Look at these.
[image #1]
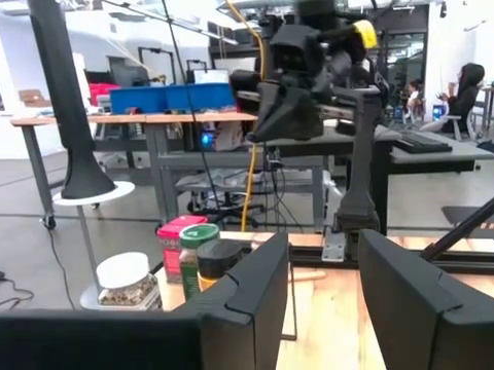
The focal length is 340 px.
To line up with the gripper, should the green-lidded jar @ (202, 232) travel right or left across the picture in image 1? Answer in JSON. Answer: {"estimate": "right"}
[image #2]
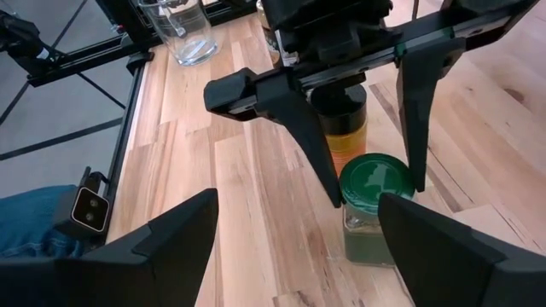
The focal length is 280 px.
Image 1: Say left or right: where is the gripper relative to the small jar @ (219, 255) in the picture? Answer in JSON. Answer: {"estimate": "right"}
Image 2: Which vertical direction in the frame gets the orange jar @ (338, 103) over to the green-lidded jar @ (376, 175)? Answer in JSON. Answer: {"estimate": "down"}
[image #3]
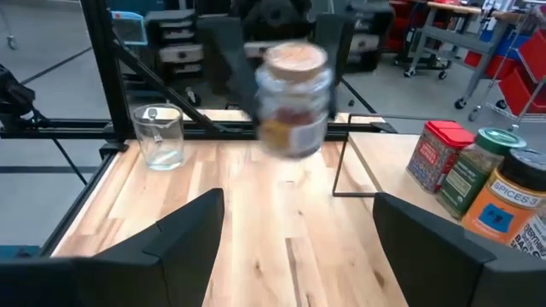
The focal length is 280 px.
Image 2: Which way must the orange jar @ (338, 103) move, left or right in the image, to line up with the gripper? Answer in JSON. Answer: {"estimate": "left"}
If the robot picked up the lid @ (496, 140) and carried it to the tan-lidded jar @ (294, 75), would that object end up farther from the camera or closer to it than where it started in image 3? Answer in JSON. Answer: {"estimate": "closer"}
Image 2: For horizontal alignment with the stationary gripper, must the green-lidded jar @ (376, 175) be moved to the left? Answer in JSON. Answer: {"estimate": true}
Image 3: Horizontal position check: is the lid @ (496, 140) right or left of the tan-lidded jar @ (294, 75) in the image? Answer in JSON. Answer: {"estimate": "right"}
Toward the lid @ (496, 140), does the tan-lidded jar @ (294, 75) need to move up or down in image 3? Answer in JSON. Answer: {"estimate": "down"}
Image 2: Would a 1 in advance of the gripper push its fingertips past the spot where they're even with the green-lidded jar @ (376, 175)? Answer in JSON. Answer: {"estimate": false}
